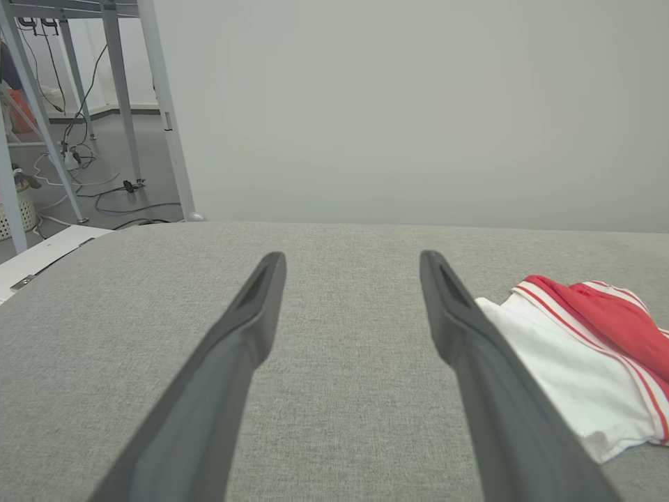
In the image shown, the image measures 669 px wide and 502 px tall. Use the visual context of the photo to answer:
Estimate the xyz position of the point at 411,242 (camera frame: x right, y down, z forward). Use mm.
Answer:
(93, -10, 411)

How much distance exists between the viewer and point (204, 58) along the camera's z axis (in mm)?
566

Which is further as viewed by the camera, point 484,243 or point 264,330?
point 484,243

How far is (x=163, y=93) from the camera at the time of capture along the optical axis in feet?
1.974

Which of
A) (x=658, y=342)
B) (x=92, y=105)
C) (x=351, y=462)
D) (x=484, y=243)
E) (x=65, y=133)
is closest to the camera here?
(x=351, y=462)

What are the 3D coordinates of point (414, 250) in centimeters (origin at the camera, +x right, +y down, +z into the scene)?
(9.3, -0.1, 39.3)

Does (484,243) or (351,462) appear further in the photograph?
(484,243)

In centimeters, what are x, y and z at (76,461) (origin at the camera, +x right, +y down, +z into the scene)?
(-15.3, 12.5, 20.0)

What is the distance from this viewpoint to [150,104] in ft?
8.506

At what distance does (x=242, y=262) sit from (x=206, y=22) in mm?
433

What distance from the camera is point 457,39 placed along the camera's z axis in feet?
1.698

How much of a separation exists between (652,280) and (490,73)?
384 mm

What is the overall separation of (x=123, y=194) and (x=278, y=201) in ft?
3.521

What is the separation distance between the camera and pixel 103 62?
2390 millimetres

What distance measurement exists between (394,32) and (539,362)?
0.510 m

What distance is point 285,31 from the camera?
0.533 metres

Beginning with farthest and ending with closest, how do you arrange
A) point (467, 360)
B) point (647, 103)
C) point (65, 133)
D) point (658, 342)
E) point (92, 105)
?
point (92, 105), point (65, 133), point (647, 103), point (658, 342), point (467, 360)

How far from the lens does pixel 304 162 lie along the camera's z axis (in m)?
0.652

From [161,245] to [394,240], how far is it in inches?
11.04

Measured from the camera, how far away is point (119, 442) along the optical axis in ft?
0.687

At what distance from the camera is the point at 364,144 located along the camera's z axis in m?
0.623

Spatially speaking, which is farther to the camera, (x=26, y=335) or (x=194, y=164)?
(x=194, y=164)

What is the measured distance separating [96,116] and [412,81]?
288.5cm
